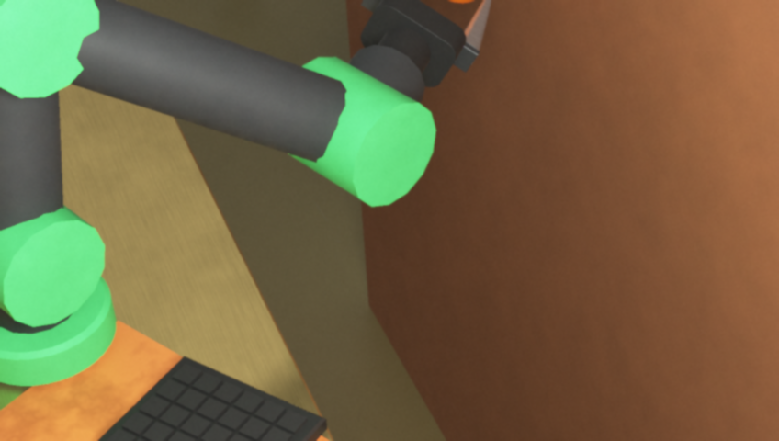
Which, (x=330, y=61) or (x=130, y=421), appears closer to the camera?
(x=130, y=421)

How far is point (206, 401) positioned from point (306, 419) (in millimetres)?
76

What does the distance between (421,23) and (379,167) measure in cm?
15.9

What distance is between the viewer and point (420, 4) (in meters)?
1.236

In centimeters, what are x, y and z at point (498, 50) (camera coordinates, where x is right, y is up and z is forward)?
(11.0, 17.2, 151.9)

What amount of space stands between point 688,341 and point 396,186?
0.308 m

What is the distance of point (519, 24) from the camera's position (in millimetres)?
1446

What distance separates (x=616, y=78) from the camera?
4.168 feet

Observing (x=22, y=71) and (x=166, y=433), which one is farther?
(x=166, y=433)

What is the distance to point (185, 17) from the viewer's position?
3.063 metres

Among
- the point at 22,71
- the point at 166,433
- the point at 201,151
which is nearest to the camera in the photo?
the point at 22,71

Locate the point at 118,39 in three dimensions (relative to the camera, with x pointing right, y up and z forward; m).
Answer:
(-0.185, 0.123, 1.019)

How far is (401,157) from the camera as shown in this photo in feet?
3.735

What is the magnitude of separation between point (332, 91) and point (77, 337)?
10.40 inches

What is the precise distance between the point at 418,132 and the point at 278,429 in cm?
25.0

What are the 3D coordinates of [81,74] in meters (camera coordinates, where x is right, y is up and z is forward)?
(-0.210, 0.099, 1.021)

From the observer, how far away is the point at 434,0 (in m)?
1.664

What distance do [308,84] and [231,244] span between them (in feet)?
0.658

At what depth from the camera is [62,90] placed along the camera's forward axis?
4.726 feet

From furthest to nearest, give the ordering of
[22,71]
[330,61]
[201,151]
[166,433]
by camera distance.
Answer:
[201,151] > [330,61] > [166,433] > [22,71]

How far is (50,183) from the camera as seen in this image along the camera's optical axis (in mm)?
1062

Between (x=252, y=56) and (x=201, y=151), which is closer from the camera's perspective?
(x=252, y=56)

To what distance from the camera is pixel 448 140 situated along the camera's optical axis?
175.0 centimetres
